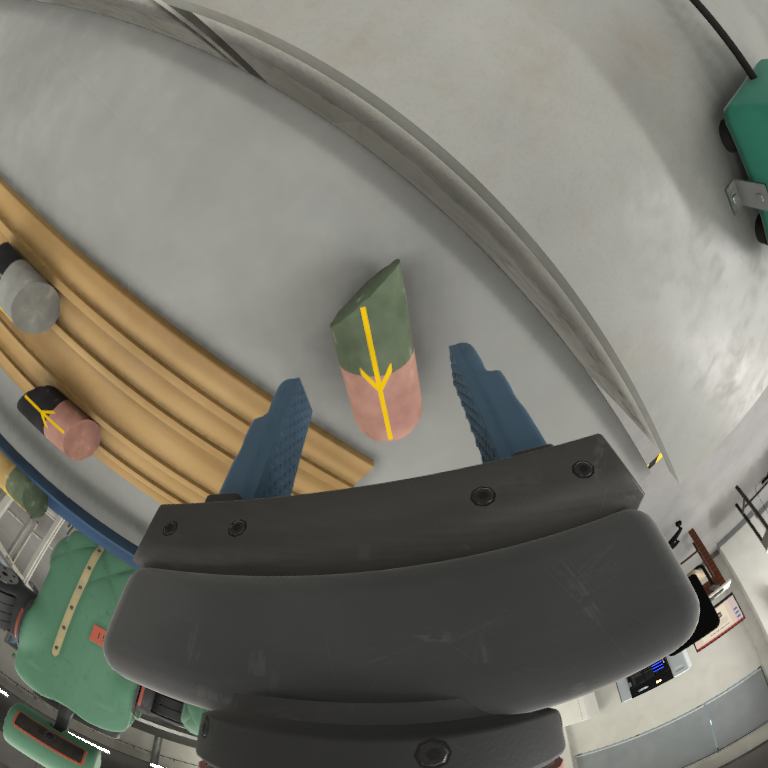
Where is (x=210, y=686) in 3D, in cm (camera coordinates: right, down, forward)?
(-2.7, 4.7, 3.1)

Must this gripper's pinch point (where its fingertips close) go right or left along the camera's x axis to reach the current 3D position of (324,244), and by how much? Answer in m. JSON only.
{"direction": "left", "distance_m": 0.034}

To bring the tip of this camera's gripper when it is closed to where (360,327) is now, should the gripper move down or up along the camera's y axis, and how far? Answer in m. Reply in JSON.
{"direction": "up", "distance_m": 0.028}

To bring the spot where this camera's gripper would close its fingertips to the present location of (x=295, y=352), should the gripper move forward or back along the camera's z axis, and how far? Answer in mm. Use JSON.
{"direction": "forward", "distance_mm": 79}

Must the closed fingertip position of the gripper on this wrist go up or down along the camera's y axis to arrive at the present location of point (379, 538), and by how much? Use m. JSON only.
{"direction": "down", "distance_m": 0.029}

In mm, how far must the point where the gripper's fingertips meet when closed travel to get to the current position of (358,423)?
72

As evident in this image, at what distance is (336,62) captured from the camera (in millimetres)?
109

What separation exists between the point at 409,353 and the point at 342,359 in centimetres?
3.9

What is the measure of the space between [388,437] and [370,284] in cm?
9.5

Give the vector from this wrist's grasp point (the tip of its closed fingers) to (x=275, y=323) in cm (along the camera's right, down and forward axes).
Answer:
(-7.2, -4.0, 6.8)

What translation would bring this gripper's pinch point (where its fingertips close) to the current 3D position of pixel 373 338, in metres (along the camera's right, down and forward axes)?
(-0.002, -0.022, 0.025)

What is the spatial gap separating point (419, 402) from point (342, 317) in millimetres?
75

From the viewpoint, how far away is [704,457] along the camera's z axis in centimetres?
25.6

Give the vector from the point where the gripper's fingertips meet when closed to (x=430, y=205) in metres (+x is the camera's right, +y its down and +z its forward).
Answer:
(0.032, -0.108, 0.031)

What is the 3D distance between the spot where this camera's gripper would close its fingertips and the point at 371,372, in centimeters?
3.6

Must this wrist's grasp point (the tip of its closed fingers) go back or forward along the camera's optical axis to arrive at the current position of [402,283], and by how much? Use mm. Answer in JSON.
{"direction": "forward", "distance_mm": 27}

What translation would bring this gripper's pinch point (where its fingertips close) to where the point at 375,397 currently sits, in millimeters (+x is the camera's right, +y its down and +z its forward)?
(-2, 10, 44)

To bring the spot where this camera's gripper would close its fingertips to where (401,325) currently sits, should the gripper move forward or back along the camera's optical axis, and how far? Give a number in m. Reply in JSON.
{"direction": "forward", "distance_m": 0.031}

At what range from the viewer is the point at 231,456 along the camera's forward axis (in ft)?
0.870

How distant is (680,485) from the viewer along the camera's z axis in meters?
1.708
